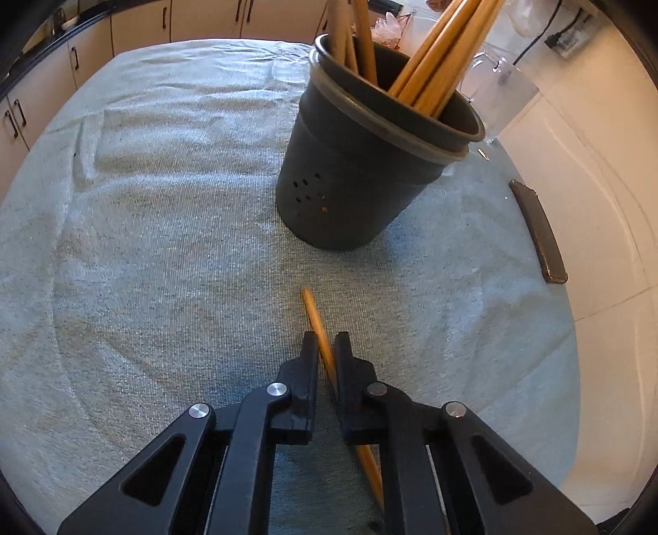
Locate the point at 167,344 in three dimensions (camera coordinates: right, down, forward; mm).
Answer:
(-79, 35, 104)

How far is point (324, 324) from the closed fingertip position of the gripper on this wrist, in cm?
0.9

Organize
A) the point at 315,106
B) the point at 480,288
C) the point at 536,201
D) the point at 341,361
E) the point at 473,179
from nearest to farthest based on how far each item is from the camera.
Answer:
the point at 315,106 < the point at 341,361 < the point at 480,288 < the point at 473,179 < the point at 536,201

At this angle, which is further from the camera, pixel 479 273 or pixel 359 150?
pixel 479 273

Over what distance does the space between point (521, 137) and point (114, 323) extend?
0.71m

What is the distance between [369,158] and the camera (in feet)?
0.27

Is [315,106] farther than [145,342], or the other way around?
[145,342]

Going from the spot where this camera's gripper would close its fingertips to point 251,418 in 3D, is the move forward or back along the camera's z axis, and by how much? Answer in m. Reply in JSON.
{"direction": "back", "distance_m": 0.066}

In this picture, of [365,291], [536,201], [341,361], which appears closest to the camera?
[341,361]

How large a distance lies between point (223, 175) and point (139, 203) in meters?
0.06

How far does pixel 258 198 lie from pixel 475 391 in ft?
0.65

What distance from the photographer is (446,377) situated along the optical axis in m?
0.14

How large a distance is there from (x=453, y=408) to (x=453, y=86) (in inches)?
5.53

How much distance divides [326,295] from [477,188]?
0.23 meters

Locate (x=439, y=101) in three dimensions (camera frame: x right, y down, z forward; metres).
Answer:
(0.054, -0.084, 0.093)

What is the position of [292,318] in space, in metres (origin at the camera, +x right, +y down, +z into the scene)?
(-0.018, 0.023, 0.129)

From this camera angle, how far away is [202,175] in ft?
0.47

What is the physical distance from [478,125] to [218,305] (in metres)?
0.15

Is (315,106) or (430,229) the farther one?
(430,229)

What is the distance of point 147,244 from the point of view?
117mm

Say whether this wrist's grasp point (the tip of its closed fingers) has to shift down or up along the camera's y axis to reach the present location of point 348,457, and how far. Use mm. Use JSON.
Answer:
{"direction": "down", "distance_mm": 62}

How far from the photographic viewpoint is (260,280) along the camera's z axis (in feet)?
0.43

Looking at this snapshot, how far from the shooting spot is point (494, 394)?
0.15m

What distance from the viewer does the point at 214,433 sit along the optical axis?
0.06 m

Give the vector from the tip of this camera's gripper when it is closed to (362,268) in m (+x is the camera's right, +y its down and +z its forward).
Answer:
(0.022, -0.039, 0.023)

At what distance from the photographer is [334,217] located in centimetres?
12.2

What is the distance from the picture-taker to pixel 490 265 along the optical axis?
0.648 ft
